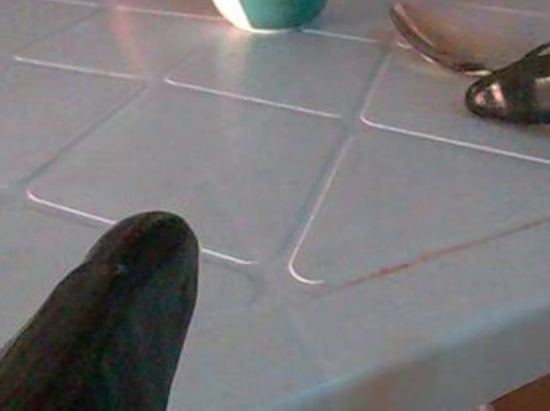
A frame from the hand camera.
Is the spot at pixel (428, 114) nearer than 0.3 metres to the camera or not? yep
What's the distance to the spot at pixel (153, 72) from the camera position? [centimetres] approx. 31.9 centimetres
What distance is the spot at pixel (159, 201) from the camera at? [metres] approx. 0.211 metres
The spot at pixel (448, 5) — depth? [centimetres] approx. 40.9 centimetres
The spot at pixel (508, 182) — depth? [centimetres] approx. 20.9 centimetres
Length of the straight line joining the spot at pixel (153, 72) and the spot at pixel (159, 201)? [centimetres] approx. 13.0 centimetres
